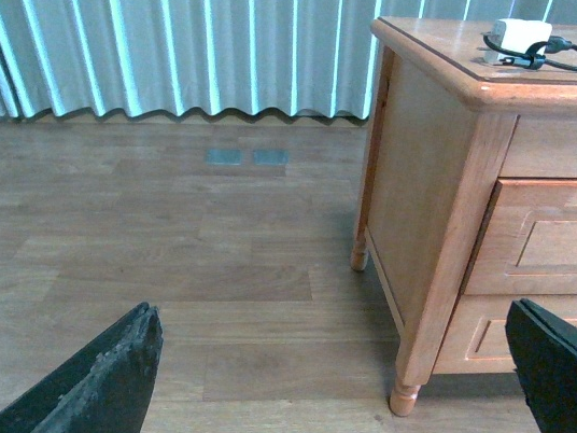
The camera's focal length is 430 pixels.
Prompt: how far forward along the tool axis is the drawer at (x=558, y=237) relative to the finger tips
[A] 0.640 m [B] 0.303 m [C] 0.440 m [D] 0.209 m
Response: B

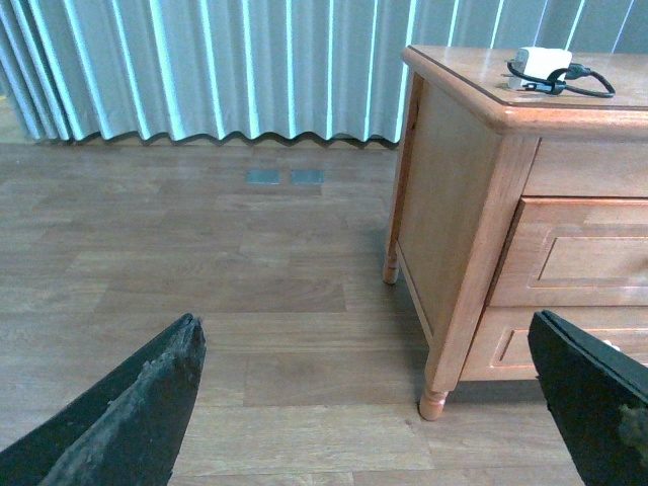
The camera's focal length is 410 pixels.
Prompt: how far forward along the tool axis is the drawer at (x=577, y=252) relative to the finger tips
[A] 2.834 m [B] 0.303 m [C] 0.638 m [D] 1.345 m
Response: B

